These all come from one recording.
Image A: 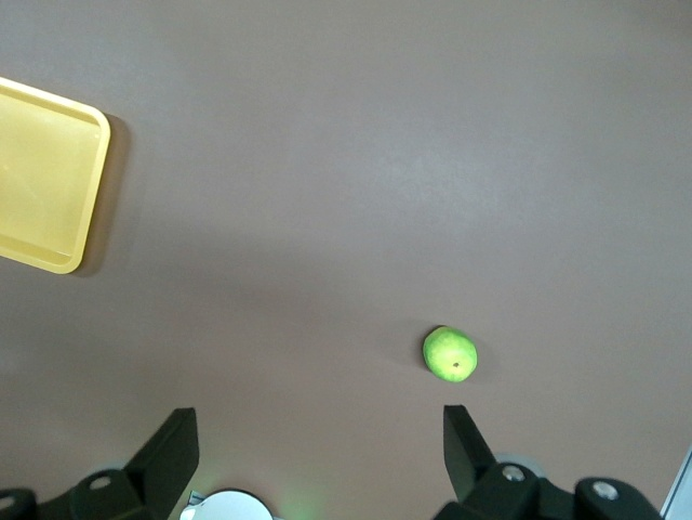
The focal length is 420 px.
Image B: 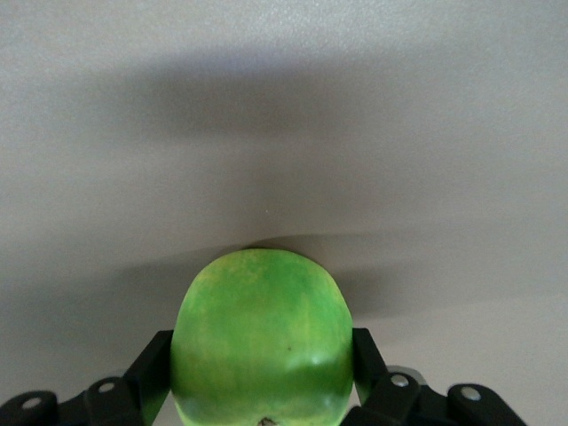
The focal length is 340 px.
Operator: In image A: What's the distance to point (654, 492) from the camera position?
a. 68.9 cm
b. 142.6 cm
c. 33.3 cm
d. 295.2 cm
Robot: a
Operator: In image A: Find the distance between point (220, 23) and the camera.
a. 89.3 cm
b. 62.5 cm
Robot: b
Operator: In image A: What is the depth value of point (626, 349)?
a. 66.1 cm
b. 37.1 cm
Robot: a
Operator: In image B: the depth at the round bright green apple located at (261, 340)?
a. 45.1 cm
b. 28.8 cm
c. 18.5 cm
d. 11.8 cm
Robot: d
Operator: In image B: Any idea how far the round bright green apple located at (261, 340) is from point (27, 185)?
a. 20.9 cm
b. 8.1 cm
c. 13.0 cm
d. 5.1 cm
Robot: c
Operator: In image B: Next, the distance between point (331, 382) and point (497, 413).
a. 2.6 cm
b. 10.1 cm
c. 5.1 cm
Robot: c
